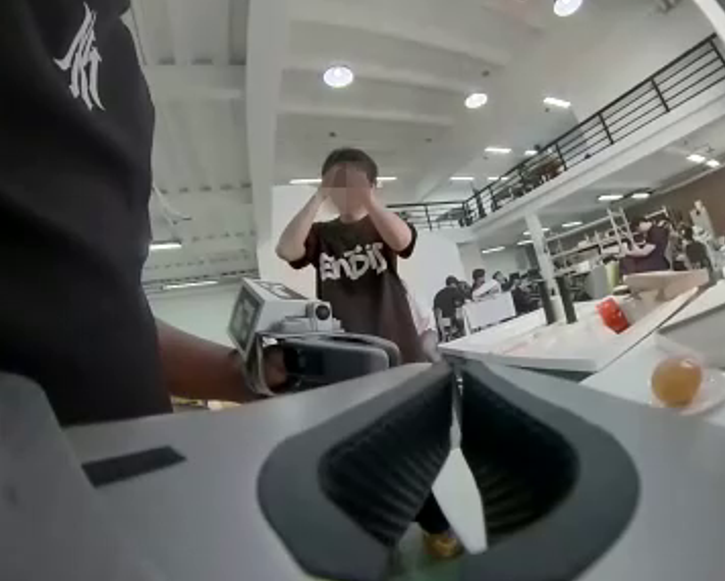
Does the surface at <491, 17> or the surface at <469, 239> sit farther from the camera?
The farther one is the surface at <469, 239>.
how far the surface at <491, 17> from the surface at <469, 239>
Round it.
The distance is about 474 cm.
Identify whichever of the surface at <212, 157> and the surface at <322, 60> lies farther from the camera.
The surface at <322, 60> is more distant.
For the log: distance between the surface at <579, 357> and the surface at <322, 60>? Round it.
Estimated: 572 cm.
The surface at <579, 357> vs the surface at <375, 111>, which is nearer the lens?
Closer: the surface at <579, 357>
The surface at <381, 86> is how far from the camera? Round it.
The surface at <381, 86> sits about 523 cm away.
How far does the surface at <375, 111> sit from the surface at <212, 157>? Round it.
About 420 cm.
